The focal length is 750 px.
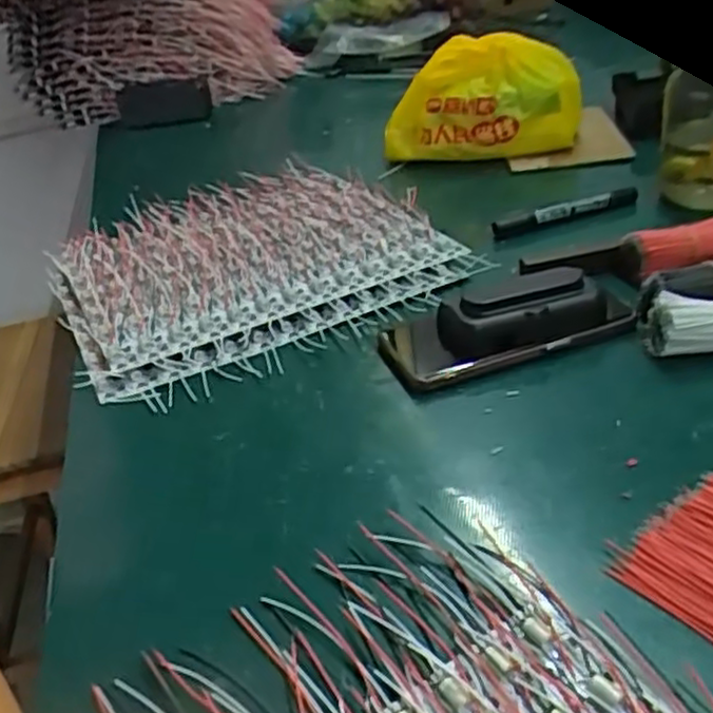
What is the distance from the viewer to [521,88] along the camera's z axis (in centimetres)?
74.5

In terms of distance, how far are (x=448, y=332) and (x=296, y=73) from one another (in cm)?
81.4

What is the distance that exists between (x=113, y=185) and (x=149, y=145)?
4.68 inches

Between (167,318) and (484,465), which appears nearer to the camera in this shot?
(484,465)

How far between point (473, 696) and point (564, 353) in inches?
10.10

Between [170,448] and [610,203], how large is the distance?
1.410 ft

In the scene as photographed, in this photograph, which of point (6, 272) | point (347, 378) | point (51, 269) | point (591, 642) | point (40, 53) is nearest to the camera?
point (591, 642)

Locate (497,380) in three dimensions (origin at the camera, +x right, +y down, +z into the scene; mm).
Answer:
(90, 15, 482)

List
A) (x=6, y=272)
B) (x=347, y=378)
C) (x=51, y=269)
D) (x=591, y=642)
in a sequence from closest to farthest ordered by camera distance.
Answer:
(x=591, y=642) → (x=347, y=378) → (x=51, y=269) → (x=6, y=272)

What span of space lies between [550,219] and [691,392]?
0.248 m

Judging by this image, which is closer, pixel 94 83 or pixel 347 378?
pixel 347 378

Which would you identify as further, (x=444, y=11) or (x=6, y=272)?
(x=6, y=272)

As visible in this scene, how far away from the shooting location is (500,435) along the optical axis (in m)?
0.431

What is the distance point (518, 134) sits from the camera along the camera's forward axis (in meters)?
0.749

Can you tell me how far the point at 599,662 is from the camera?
0.301 metres

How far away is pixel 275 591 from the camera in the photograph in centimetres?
34.6

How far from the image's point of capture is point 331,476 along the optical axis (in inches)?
16.28

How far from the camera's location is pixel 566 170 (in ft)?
2.480

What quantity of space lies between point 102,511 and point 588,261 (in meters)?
0.383

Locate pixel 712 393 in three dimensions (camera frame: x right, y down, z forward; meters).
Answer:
(0.209, 0.022, 0.442)

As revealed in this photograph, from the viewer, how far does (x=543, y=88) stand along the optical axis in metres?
0.743

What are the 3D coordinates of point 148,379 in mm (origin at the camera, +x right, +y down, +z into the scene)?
(-143, 16, 517)

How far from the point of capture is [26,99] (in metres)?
1.096
